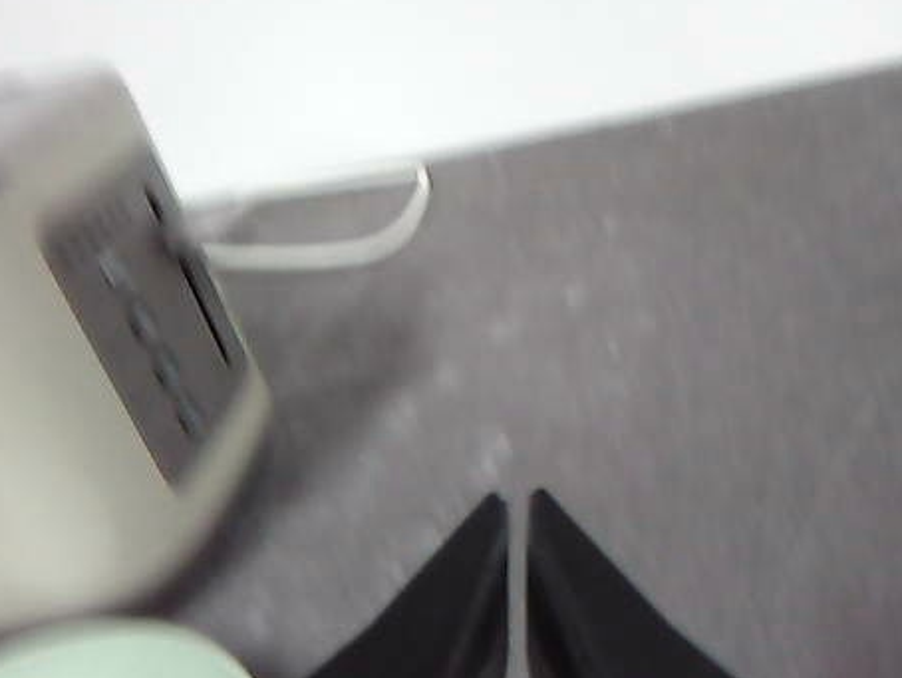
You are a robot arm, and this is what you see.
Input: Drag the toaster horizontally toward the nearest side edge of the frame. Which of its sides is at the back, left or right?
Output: Right
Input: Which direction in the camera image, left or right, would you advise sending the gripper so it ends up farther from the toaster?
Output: Right
